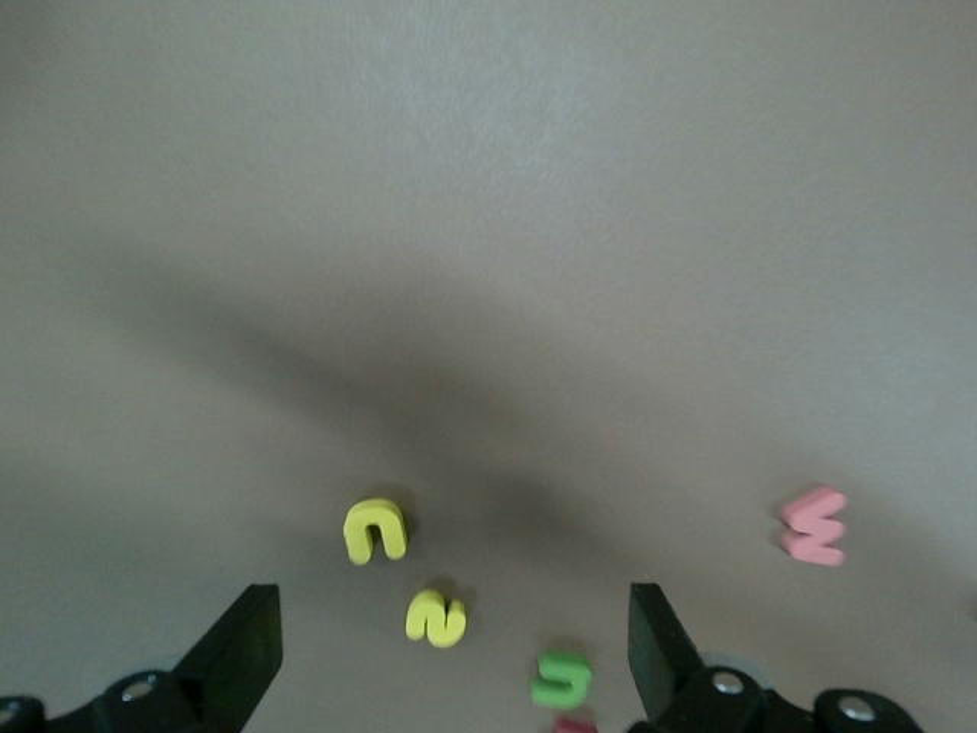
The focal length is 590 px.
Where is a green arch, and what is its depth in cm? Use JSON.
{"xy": [562, 675], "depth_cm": 26.4}
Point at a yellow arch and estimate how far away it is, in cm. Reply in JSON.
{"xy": [376, 510], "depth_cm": 23.6}
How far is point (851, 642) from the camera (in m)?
0.281
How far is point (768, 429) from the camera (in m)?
0.247
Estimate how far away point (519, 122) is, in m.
0.207
